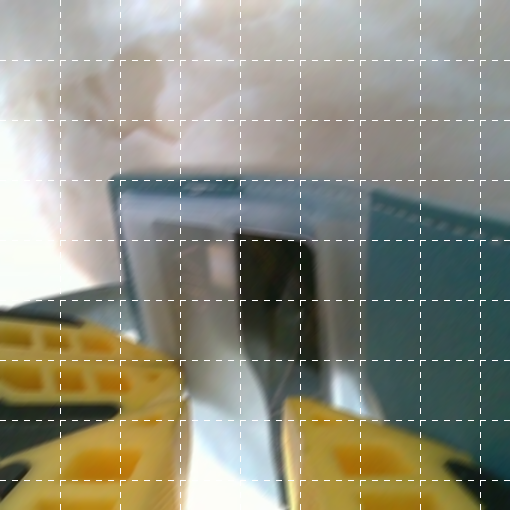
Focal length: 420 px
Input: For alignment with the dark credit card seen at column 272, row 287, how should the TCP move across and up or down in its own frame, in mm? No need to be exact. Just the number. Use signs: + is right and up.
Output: (8, 24)
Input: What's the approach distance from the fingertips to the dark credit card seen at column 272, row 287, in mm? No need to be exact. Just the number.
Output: 17
